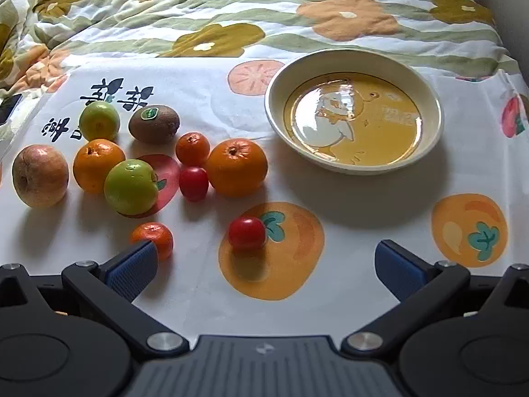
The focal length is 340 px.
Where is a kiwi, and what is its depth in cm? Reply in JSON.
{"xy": [153, 125], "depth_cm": 36.3}
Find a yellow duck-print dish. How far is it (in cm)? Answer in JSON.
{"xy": [356, 119], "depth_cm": 37.5}
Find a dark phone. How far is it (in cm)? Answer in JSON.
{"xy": [8, 104], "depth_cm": 80.8}
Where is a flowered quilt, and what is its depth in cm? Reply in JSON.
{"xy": [270, 6], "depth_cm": 93.9}
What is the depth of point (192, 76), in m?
0.465
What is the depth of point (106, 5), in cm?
107.5
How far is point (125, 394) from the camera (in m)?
0.041
